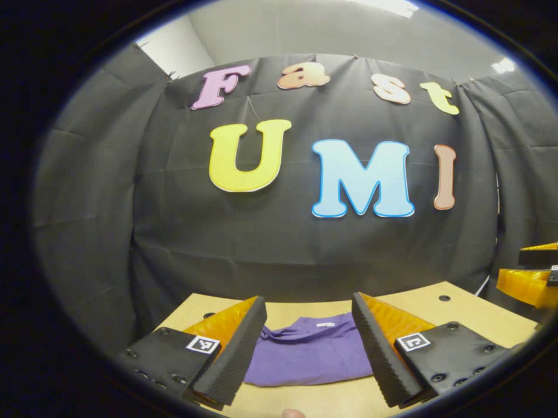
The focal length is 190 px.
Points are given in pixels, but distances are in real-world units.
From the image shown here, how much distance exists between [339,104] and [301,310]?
98.2 centimetres

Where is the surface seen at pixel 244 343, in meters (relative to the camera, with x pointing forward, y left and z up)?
(0.077, 0.023, -0.084)

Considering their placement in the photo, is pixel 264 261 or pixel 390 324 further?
pixel 264 261

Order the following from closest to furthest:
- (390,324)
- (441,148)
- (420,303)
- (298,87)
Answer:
(390,324) < (420,303) < (441,148) < (298,87)

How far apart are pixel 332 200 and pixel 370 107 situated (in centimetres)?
53.0

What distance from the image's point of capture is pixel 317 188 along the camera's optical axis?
67.0 centimetres

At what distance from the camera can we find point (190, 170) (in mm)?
767

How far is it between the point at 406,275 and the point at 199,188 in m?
0.99

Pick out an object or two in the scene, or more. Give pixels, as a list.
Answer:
- light wooden table [460,307]

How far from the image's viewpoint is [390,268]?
2.018 feet

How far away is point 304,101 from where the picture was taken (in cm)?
70.7

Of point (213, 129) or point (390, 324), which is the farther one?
point (213, 129)

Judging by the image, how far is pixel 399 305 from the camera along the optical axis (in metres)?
0.51

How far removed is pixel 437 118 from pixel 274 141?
835mm

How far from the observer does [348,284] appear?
63.8 cm

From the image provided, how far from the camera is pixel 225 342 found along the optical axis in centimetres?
6.9

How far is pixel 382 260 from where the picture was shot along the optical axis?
0.62 m

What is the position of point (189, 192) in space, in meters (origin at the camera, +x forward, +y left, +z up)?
(0.760, 0.403, 0.084)
